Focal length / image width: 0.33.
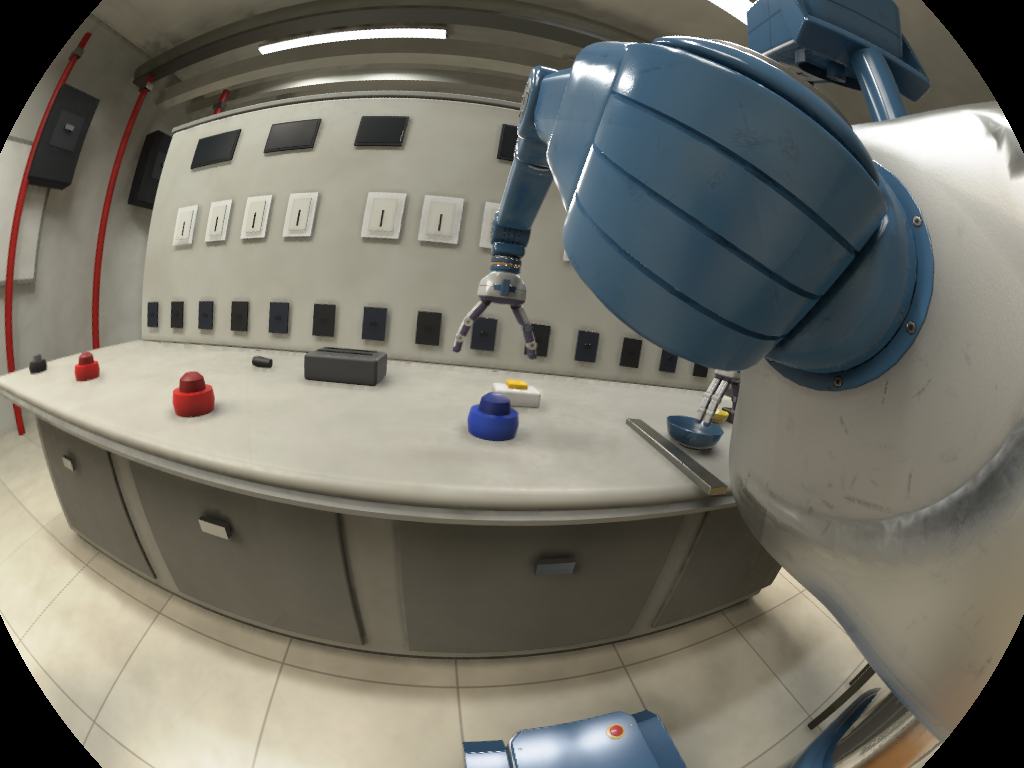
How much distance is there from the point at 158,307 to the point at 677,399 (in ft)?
9.547

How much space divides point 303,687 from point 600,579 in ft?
3.339

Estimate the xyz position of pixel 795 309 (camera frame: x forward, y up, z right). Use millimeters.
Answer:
(73, 22, 84)

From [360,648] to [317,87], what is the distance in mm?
5193

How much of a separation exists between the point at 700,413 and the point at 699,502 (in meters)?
0.190

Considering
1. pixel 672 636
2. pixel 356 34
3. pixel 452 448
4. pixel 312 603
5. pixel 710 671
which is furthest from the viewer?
pixel 356 34

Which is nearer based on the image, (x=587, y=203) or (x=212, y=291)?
(x=587, y=203)

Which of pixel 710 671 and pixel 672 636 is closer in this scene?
pixel 710 671

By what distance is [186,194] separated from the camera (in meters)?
1.049

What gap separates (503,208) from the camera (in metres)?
0.511

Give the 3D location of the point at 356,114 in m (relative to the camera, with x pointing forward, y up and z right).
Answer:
(1.172, 1.331, -0.768)

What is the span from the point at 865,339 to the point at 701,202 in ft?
0.303

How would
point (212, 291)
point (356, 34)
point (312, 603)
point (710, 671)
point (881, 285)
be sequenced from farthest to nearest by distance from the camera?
point (356, 34), point (212, 291), point (710, 671), point (312, 603), point (881, 285)

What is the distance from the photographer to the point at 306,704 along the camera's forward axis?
1.809 feet

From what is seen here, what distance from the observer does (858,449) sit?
0.089 m

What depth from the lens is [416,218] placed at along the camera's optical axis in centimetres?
136.6

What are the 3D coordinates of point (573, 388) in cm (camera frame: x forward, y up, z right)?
(140.5, -1.9, 25.8)

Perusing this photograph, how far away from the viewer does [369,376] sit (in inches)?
39.45

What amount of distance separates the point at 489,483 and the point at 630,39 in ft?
11.938

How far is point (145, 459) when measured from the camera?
36.7 cm

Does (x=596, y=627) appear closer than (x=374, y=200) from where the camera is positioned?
Yes

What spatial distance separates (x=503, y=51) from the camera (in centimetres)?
218.6

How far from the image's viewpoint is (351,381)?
0.995 meters
